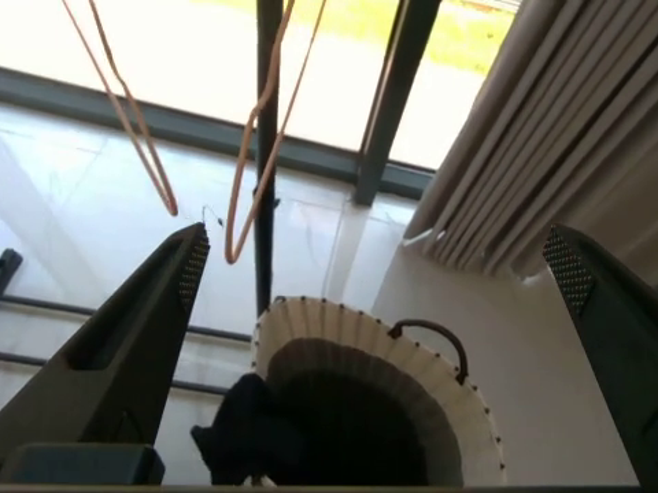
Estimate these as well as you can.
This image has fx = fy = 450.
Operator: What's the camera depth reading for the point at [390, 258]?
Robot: 135.0 centimeters
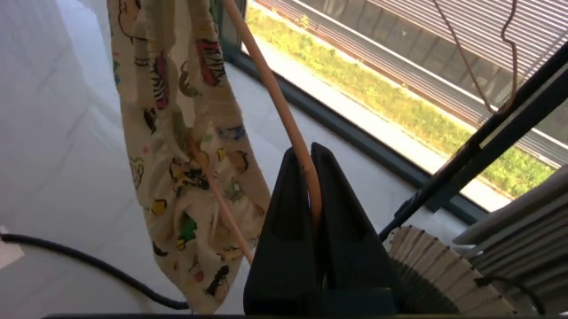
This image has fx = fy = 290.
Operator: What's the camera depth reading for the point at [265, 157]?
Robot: 124.0 centimeters
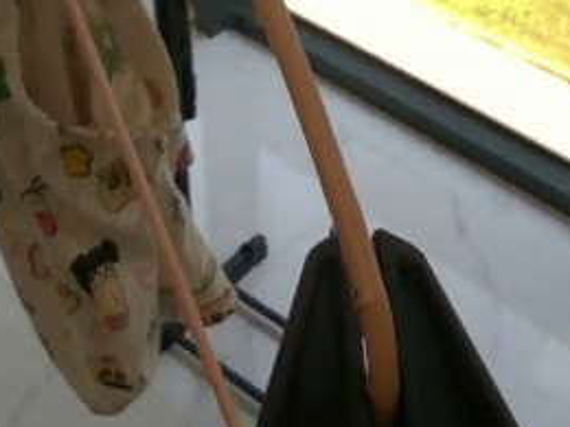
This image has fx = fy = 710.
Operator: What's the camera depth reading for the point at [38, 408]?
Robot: 102.0 centimeters
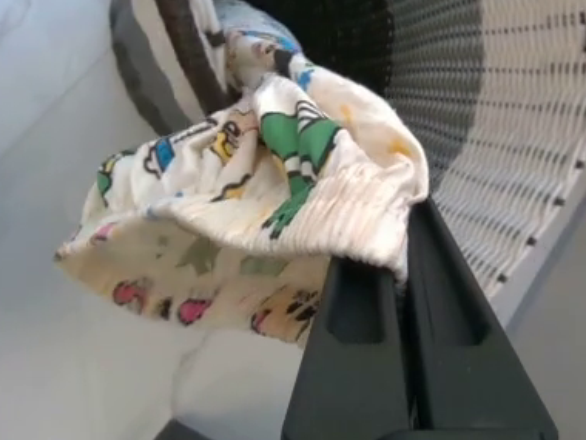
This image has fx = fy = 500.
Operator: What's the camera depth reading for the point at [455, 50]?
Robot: 55.0 centimeters
